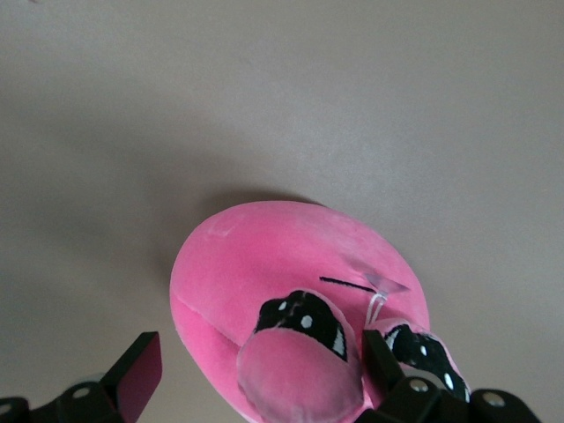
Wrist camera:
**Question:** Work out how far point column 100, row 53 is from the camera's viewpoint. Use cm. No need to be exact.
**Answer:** 26 cm

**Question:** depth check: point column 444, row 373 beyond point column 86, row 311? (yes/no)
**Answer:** No

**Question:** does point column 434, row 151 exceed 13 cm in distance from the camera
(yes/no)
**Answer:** Yes

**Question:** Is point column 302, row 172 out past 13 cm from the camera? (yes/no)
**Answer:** Yes

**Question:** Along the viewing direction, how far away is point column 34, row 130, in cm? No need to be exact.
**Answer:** 26 cm

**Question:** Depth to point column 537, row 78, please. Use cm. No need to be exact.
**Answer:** 28 cm

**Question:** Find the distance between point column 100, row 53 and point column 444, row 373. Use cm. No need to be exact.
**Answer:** 30 cm

